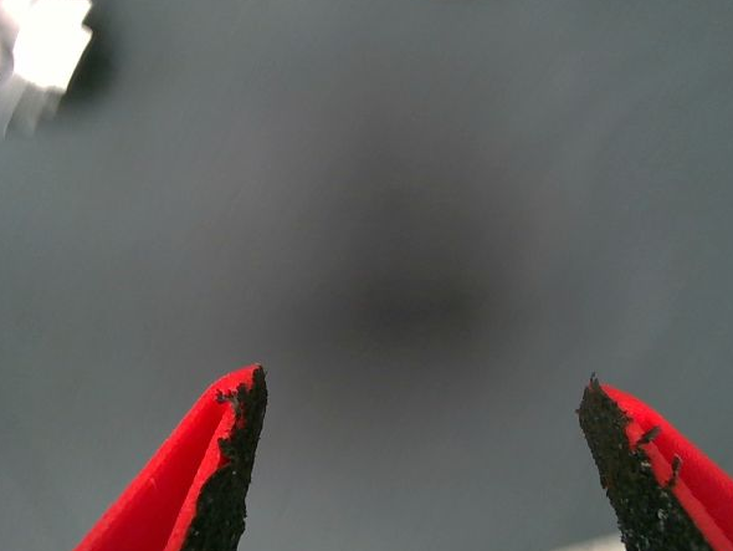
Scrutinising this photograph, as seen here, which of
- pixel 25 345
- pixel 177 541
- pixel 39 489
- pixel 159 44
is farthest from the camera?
pixel 39 489

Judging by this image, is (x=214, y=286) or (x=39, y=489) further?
(x=39, y=489)

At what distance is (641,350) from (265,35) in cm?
23.2

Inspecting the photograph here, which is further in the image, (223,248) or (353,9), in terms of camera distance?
(223,248)

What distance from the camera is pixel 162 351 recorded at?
0.220 metres

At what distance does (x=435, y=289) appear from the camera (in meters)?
0.226

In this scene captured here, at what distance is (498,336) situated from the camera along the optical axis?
23.6cm

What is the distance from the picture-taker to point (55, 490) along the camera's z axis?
0.237m

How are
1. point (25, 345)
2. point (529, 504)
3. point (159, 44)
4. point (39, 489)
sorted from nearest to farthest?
1. point (159, 44)
2. point (25, 345)
3. point (39, 489)
4. point (529, 504)

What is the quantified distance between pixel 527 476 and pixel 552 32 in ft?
0.726

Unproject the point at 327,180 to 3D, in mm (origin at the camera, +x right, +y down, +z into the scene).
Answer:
(-17, -40, 207)

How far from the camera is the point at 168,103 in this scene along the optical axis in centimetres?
19.2

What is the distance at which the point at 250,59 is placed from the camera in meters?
0.190

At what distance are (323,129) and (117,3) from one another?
0.288ft

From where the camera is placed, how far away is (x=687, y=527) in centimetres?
6.4

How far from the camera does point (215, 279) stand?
212 millimetres

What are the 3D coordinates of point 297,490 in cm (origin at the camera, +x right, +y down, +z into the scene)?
(-3.6, 11.2, 25.3)

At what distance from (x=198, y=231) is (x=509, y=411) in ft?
0.576

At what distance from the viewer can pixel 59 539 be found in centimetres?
24.5

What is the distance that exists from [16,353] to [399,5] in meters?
0.217

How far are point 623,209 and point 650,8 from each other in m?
0.085

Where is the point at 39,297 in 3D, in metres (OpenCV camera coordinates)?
(-0.138, 0.009, 0.206)

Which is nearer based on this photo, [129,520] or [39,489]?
[129,520]
